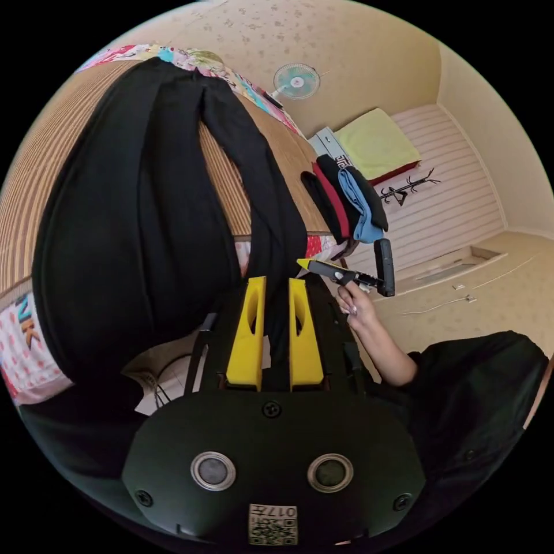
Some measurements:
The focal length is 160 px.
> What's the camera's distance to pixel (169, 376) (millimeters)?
614 mm
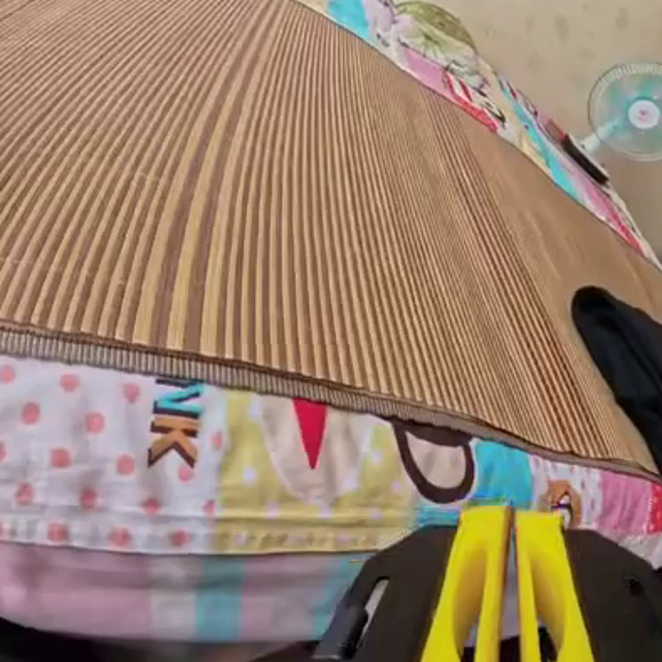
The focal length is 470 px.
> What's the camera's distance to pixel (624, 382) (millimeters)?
599 mm
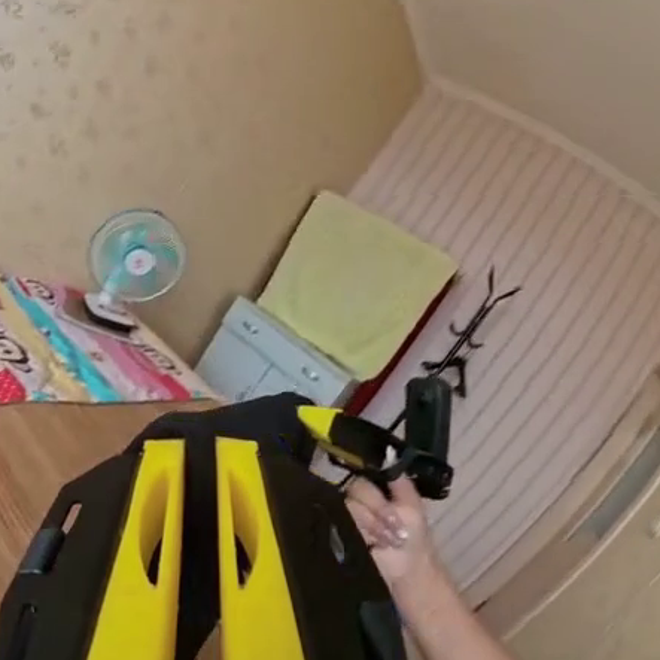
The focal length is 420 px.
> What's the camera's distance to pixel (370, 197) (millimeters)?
3215 mm
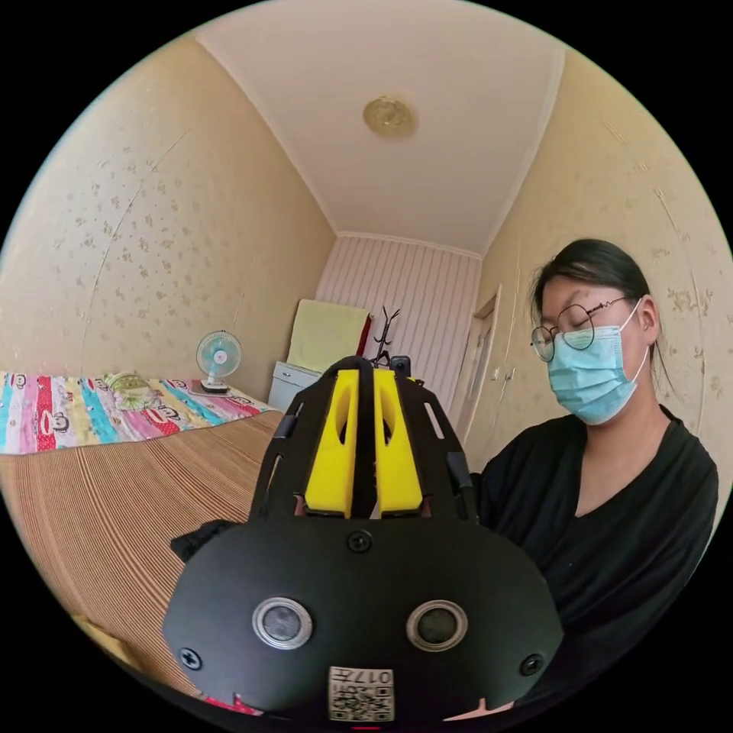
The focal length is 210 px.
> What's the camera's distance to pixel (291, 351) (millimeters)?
2854 mm
